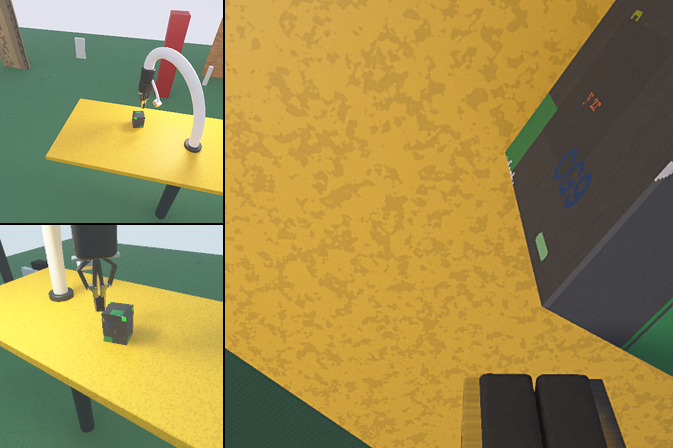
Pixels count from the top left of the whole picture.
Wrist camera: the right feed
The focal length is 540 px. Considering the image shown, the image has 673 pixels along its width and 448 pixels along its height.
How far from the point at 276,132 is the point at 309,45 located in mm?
31

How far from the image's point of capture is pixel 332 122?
0.568 feet

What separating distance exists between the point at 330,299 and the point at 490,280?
62mm

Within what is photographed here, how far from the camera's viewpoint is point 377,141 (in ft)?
0.578

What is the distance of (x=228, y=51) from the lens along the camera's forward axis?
0.163 meters

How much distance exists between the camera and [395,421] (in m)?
0.239

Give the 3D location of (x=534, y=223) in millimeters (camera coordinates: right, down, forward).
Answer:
(20, 0, 128)

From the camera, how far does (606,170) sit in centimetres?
10.9

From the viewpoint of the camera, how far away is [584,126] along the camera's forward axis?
13.0 centimetres

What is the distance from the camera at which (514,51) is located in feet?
0.532

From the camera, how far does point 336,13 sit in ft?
0.516

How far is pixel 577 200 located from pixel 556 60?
67mm

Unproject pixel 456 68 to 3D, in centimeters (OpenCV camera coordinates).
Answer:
(0.2, -4.7, 16.5)

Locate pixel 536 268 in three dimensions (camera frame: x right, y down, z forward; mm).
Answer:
(19, 10, 115)

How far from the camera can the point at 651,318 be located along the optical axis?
0.105 meters
